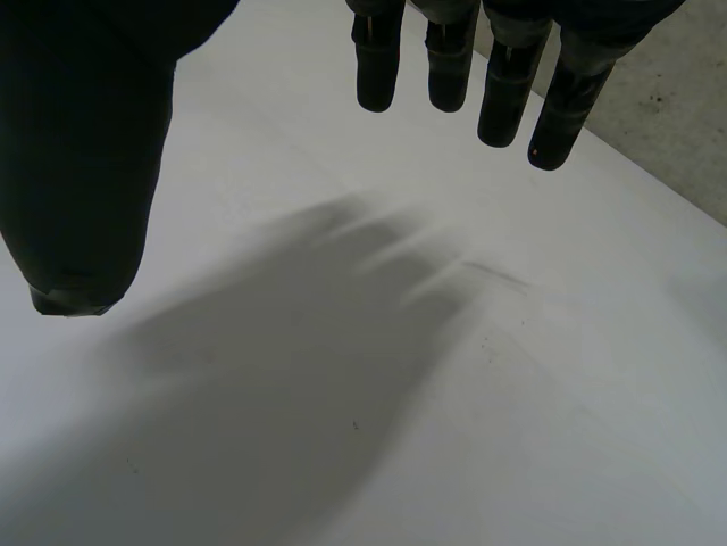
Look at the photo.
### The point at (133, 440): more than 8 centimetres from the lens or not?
Yes

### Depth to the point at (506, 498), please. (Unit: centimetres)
It's roughly 15.1 centimetres from the lens.

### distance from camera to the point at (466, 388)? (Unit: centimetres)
I'd say 17.9 centimetres.

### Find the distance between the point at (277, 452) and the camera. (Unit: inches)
Maybe 5.2 inches.

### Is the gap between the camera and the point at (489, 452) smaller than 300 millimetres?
Yes

